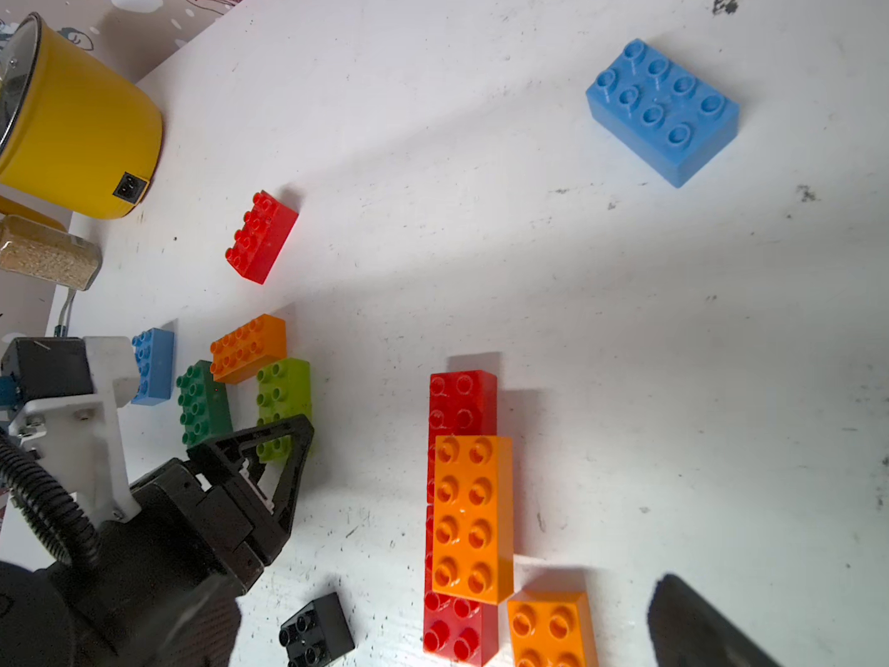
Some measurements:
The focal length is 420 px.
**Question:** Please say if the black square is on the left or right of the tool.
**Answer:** Left for the black square.

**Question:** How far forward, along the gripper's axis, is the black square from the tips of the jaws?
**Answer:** 85 mm forward.

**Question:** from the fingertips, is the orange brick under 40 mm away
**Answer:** No.

